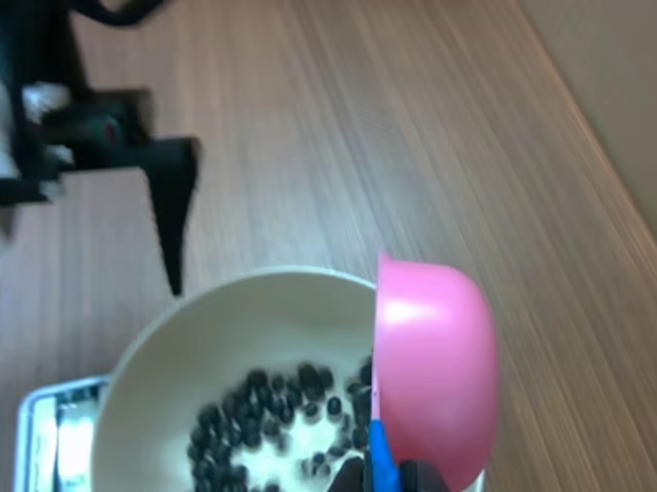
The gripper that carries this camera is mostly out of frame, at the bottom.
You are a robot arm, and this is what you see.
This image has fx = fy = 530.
How far ahead of the fingertips is the pink scoop seen at <436, 367>, measured along the gripper's pointing direction in mm? A rough figure will do. Return JSON.
Answer:
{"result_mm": 38}
How far past the fingertips, in the pointing direction, is the bowl seen at <287, 316> in mm? A rough figure will do. Return JSON.
Answer:
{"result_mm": 184}
Would the gripper have to move left or right to meet the bowl seen at <287, 316>? Return JSON.
Answer:
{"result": "left"}
How far sideways must you move the gripper to be aligned with the pink scoop seen at <436, 367> in mm? A rough figure will do. Return JSON. Use signs: + is left.
Answer:
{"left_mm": -10}
